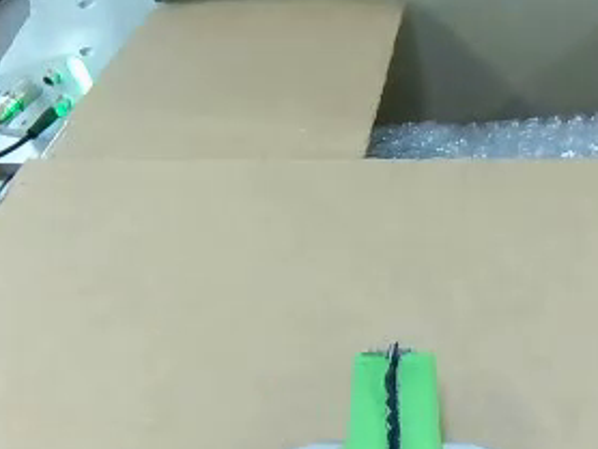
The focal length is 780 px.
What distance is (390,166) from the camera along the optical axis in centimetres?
21.9

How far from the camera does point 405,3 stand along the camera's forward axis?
32.1 centimetres

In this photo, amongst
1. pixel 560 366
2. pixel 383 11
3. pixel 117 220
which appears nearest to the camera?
pixel 560 366

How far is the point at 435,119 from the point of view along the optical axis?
35.9 centimetres

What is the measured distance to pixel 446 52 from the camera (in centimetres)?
33.6

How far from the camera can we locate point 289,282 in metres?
0.194

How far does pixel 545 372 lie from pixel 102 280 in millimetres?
115

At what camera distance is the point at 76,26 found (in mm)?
662

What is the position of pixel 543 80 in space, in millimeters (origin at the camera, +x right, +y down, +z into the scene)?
(109, -64, 332)

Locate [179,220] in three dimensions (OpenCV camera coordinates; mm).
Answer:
(-34, -1, 221)

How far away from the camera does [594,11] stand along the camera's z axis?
304 mm

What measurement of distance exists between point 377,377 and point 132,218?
113 millimetres

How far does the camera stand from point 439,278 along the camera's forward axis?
0.604ft

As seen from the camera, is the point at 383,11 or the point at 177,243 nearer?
the point at 177,243

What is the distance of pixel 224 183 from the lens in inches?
9.03

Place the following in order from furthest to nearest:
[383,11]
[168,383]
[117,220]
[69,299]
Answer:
[383,11] → [117,220] → [69,299] → [168,383]

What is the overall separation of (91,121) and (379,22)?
0.120m

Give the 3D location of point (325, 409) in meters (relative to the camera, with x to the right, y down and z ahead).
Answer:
(0.005, 0.039, 0.162)

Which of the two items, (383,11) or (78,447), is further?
(383,11)

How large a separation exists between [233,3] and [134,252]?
169 millimetres

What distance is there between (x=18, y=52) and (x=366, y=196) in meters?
0.599

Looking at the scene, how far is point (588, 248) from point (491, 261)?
0.079 ft

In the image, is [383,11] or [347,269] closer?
[347,269]
